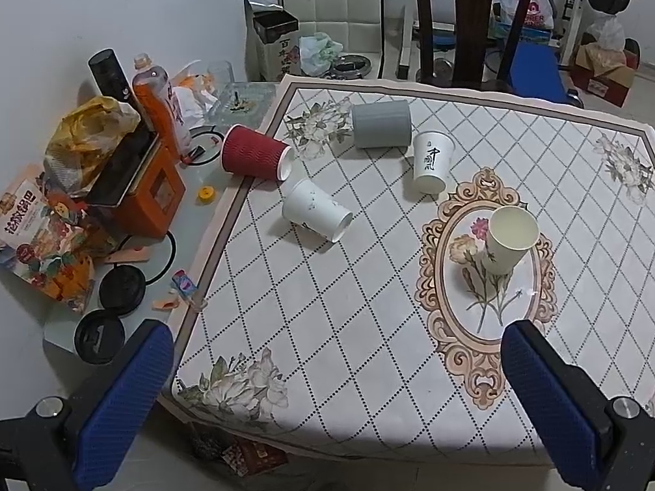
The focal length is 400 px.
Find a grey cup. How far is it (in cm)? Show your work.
Position in the image: (380, 123)
Edge pixels: (352, 125), (411, 123)
Span in the image = √((411 − 352)² + (125 − 123)²) = 59 px
Physical span ≈ 10.3 cm
Distance from the camera = focal length × physical span ÷ span in the image = 400 × 10.3 ÷ 59 = 69.8 cm
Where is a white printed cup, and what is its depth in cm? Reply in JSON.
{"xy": [514, 232], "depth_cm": 50.0}
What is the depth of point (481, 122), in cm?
77.0
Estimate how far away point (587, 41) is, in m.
1.904
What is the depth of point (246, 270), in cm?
59.2
